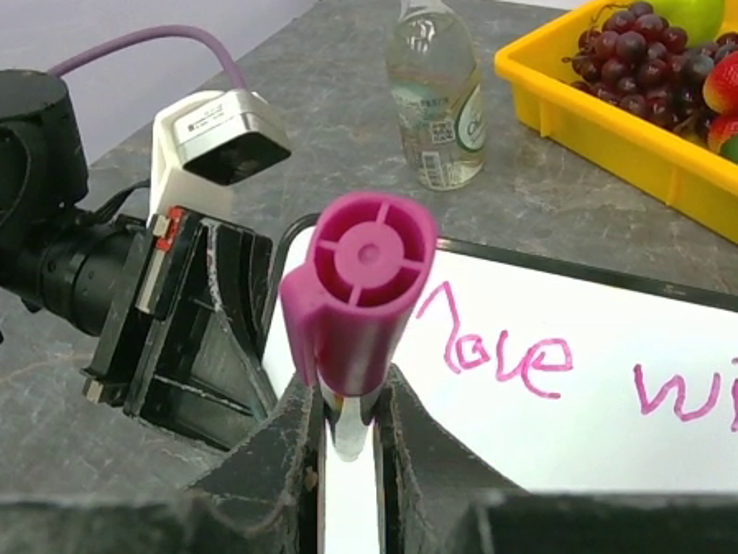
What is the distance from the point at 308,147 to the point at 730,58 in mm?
349

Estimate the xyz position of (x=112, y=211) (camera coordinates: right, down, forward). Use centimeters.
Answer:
(-12.9, -3.3, 32.2)

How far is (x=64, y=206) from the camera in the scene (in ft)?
1.03

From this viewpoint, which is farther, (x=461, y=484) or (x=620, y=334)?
(x=620, y=334)

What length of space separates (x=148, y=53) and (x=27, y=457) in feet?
1.65

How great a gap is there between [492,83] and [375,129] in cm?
12.0

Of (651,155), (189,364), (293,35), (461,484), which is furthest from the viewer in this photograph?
(293,35)

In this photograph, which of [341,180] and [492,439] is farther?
[341,180]

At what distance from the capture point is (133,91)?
75.2 cm

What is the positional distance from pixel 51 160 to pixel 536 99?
14.30 inches

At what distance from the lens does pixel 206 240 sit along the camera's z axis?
0.29 m

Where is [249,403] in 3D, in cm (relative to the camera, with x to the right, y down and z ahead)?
(-5.3, 5.6, 28.3)

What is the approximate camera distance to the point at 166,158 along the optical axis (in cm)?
28.5

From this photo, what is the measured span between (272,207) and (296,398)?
44.9 cm

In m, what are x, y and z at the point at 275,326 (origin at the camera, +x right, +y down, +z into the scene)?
(-0.042, 0.022, 0.287)

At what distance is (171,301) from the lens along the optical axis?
28.5 centimetres

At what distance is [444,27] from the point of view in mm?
445

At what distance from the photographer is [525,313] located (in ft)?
0.81

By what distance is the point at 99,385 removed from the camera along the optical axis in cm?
27.7

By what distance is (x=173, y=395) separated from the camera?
29.1 cm

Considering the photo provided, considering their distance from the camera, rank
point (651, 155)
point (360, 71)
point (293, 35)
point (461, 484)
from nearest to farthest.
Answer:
1. point (461, 484)
2. point (651, 155)
3. point (360, 71)
4. point (293, 35)

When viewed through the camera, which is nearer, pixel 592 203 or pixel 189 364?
pixel 189 364

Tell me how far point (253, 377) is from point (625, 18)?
412 millimetres
